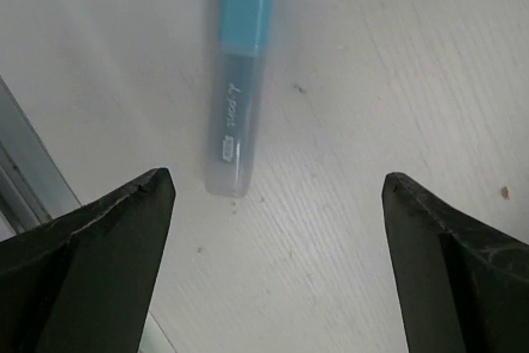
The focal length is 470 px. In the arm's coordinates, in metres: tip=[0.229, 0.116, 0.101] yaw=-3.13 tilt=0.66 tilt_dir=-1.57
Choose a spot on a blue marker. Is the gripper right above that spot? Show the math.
Blue marker: pixel (237, 76)
Going straight down, the gripper lands at: (282, 121)
Gap right in the picture ≈ -0.021 m
Gap up in the picture ≈ 0.024 m
Picture right, in the arm's axes = (cos(yaw), sin(yaw)) = (cos(-3.13), sin(-3.13)) = (-1.000, -0.012)
Picture up, in the arm's axes = (-sin(yaw), cos(yaw)) = (0.012, -1.000)
Move = gap right × picture right + gap up × picture up = -0.021 × (-1.000, -0.012) + 0.024 × (0.012, -1.000) = (0.021, -0.024) m
New position = tip + move = (0.229, 0.116) + (0.021, -0.024) = (0.250, 0.092) m
Distance to move = √(0.021² + (-0.024)²) = 0.032 m
Lined up (within 0.02 m)? 0.032 ≥ 0.02, so no
